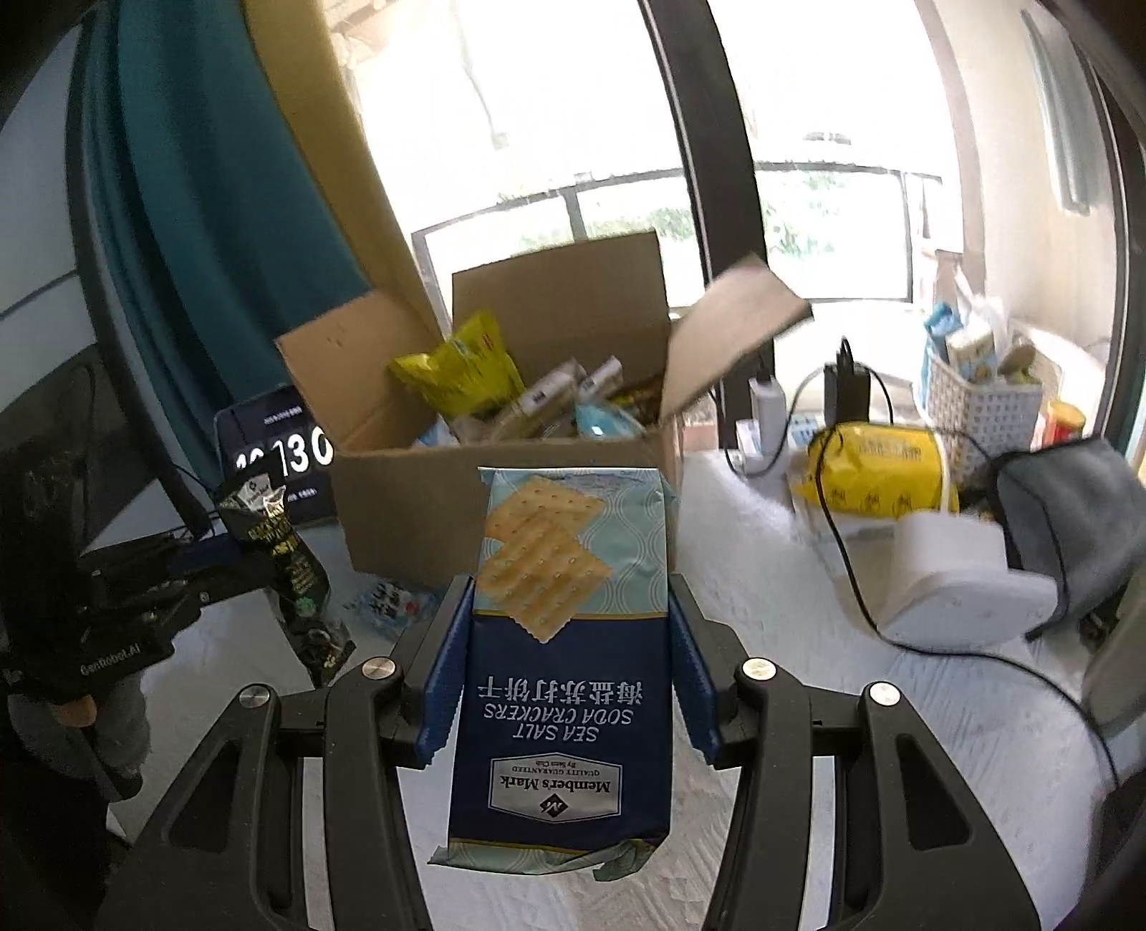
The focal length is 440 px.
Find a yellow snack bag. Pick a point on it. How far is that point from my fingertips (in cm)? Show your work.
Where the fingertips would meet: at (571, 590), depth ≈ 12.9 cm
Yellow snack bag: at (471, 373), depth ≈ 42.3 cm
Ahead = object depth - fingertip depth = 42.3 - 12.9 = 29.4 cm
Right of the fingertips ≈ -9.6 cm
Down from the fingertips ≈ -13.1 cm
Total distance = √(ahead² + right² + down²) = √(29.4² + (-9.6)² + (-13.1)²) = 33.6 cm
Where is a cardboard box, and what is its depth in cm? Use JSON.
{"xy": [591, 302], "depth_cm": 46.8}
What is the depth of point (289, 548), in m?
0.178
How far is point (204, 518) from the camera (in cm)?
55.9
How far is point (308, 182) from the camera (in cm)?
32.5
